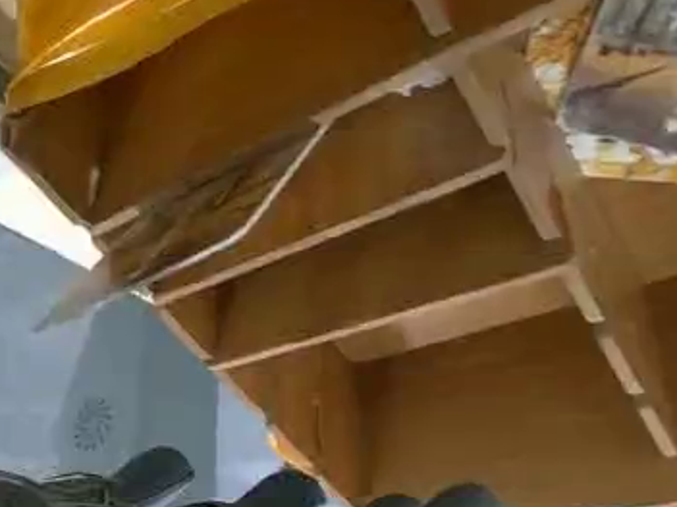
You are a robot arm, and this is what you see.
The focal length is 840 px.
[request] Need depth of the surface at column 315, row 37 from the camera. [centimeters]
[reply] 17.5 centimeters
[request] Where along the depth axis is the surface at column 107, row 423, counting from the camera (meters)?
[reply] 1.333 meters
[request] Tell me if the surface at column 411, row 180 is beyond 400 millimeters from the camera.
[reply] No
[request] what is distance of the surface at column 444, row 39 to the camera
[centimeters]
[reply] 15.1 centimeters
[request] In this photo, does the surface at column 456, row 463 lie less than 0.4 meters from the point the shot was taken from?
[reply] Yes
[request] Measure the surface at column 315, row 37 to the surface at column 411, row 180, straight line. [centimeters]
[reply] 3.5 centimeters
